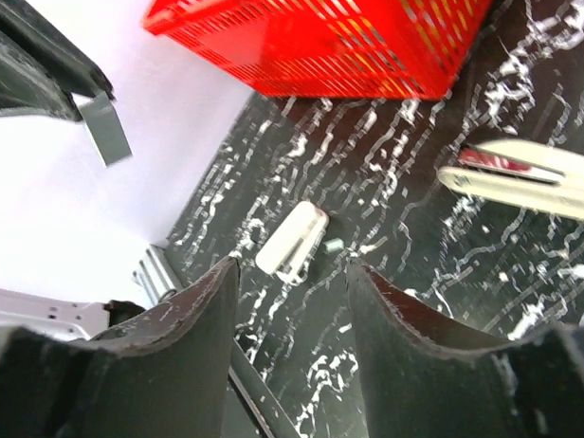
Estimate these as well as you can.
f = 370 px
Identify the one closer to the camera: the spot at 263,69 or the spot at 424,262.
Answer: spot at 424,262
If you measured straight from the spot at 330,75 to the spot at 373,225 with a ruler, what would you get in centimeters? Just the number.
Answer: 21.0
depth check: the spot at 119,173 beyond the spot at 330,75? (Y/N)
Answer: Y.
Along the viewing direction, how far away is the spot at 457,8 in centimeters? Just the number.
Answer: 38.5
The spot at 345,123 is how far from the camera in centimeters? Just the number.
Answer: 53.8
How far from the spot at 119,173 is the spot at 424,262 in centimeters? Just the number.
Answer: 60.6
